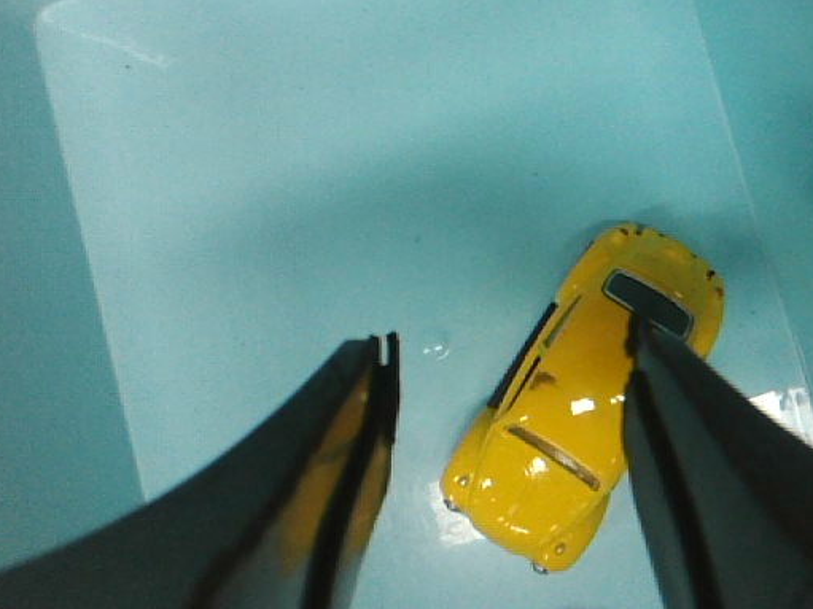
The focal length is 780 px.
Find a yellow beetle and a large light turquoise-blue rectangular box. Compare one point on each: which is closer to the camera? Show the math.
Yellow beetle: pixel (536, 466), depth ≈ 22.0 cm
Large light turquoise-blue rectangular box: pixel (317, 104), depth ≈ 26.6 cm
Depths: 22.0 < 26.6
Closer to the camera: yellow beetle
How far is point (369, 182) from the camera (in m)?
0.262
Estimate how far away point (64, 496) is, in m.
0.229
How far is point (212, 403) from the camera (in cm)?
26.4
